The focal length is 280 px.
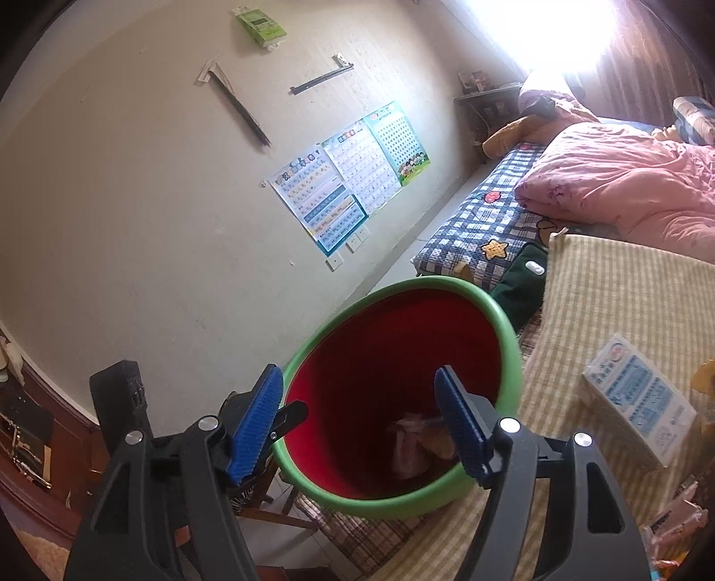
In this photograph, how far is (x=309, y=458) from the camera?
9.27 inches

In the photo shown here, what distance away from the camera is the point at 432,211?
6.582 feet

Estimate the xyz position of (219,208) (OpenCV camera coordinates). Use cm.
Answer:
(-67.3, -45.4, 116.2)

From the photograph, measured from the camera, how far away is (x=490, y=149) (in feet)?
4.47

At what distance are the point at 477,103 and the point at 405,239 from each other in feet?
5.37

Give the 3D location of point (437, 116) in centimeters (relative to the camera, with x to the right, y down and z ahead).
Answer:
(65.5, -152.5, 182.7)

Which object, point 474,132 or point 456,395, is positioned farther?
point 474,132

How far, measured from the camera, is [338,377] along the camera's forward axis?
336mm

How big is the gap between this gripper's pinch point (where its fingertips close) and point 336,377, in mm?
216

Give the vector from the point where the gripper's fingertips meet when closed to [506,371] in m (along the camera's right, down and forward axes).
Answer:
(0.102, 0.012, 0.038)

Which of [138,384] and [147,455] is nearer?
[147,455]

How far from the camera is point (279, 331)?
151.2 cm

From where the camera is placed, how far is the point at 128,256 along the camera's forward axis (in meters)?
0.94

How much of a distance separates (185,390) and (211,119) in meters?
1.43

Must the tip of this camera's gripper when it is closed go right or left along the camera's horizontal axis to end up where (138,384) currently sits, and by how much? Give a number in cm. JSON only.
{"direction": "left", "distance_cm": 15.3}

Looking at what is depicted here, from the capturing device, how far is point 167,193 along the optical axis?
0.99 metres

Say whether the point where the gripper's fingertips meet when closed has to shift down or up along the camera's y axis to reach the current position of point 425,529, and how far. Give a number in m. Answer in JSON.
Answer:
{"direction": "down", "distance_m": 0.144}

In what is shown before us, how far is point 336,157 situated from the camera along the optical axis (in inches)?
57.23

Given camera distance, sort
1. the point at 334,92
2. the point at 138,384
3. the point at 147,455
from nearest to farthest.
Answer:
the point at 147,455 → the point at 138,384 → the point at 334,92

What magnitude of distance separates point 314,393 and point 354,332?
8.8 centimetres

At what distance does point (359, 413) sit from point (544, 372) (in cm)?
23.3

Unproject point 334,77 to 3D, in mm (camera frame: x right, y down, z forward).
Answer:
(-147, -1395, 1282)

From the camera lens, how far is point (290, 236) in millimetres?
1424

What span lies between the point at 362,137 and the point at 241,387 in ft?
5.52

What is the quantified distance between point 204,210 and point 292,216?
476mm

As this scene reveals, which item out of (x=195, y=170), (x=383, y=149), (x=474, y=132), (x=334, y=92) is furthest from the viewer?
(x=474, y=132)

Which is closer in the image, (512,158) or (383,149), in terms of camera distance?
(512,158)
